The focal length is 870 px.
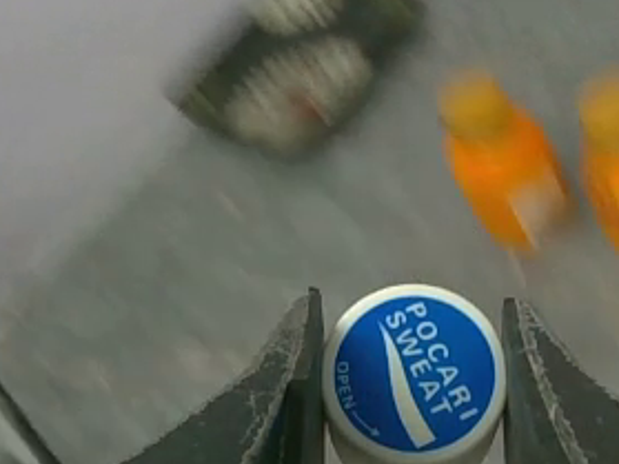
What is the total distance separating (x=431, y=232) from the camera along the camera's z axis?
616mm

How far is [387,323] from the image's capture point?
128 millimetres

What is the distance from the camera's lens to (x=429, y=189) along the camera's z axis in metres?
0.640

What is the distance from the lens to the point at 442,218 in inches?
24.34

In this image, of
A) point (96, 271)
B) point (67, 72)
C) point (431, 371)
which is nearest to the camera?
point (431, 371)

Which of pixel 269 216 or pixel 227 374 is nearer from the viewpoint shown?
pixel 227 374

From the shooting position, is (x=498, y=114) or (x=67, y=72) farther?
(x=67, y=72)

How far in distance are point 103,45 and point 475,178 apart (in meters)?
0.450

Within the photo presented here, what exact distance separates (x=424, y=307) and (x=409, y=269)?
48.1 centimetres

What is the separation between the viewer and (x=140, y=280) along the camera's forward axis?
29.04 inches

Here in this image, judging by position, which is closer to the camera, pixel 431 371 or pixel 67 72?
pixel 431 371

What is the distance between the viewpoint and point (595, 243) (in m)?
0.544

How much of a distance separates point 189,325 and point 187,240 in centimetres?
8.5

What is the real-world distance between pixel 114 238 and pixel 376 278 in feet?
0.898

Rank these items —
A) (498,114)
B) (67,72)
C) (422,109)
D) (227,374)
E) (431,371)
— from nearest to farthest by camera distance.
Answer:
(431,371)
(498,114)
(227,374)
(422,109)
(67,72)

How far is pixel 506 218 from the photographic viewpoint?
21.06 inches

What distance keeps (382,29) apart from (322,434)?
2.266 ft

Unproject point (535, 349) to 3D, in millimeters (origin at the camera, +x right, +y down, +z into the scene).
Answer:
(31, 16, 118)

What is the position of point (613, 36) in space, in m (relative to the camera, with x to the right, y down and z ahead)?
(0.233, -0.150, 0.637)

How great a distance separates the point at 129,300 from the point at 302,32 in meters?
0.290

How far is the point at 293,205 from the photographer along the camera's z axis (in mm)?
700

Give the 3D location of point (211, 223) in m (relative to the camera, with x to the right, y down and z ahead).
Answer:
(-0.078, -0.008, 0.735)

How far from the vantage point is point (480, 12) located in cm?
72.6
